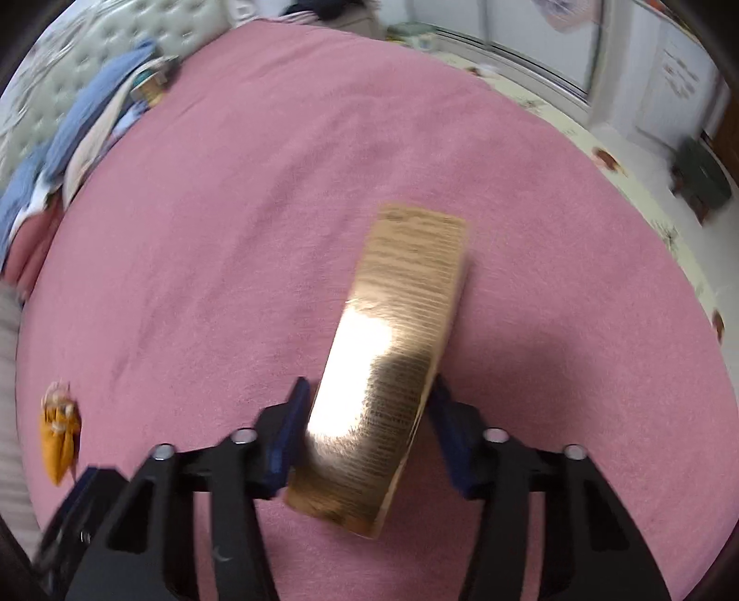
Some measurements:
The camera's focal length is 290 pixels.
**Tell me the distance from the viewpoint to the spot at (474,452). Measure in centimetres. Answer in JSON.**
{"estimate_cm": 7}

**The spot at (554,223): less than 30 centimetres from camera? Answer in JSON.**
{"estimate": true}

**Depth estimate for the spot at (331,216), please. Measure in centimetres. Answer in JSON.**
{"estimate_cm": 16}

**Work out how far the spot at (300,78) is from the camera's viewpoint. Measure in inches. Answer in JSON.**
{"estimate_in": 10}

